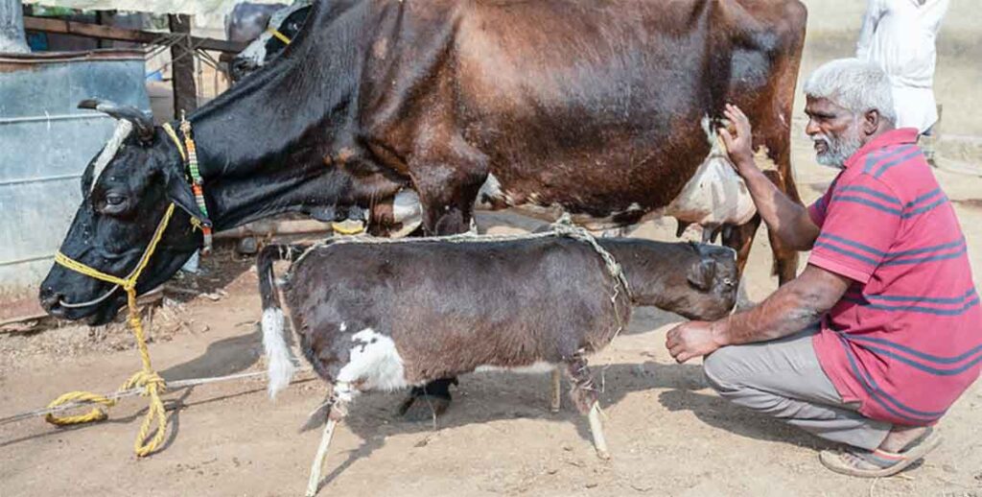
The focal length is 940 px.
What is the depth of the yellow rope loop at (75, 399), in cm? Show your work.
Endpoints: (47, 411), (114, 403)
Actual size ≈ 33.6 cm
Size in pixels = √((114 - 47)² + (411 - 403)²) = 67 px
Depth = focal length × actual size / size in pixels = 940 × 33.6 / 67 = 471.4 cm
